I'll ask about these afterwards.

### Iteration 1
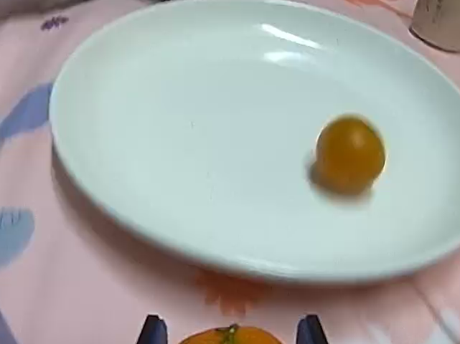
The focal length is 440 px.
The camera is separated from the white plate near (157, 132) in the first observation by 24.8 centimetres.

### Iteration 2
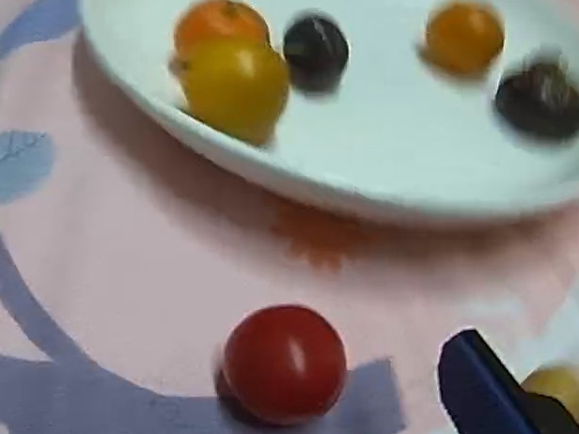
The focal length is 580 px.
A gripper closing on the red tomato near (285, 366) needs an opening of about 3.3 centimetres.
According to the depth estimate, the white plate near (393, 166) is 21.2 centimetres from the camera.
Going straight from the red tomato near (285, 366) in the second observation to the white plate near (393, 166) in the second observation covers 10.8 centimetres.
